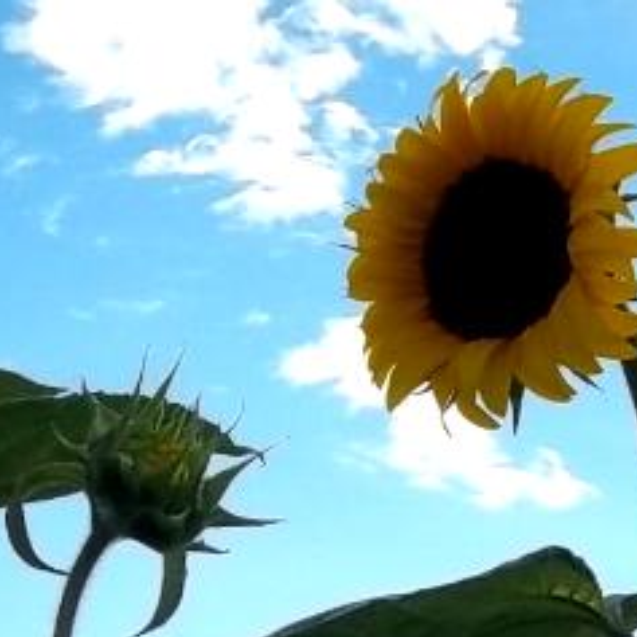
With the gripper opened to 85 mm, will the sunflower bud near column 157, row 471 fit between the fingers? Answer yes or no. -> yes
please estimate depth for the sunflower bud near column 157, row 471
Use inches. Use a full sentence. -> The estimated depth of the sunflower bud near column 157, row 471 from the camera is 47.4 in.
